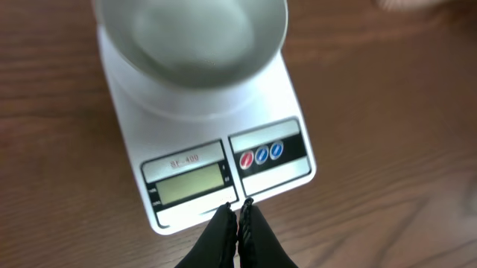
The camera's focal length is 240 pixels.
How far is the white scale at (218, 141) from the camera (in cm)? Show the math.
Actual span ≈ 15.1 cm
Edges: (122, 133), (292, 85)
Span in the image = √((292 - 122)² + (133 - 85)²) = 177 px
Distance from the camera = focal length × actual span / span in the image = 240 × 15.1 / 177 = 20.5 cm
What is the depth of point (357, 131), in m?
0.261
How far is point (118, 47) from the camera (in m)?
0.134
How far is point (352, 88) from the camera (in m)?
0.269
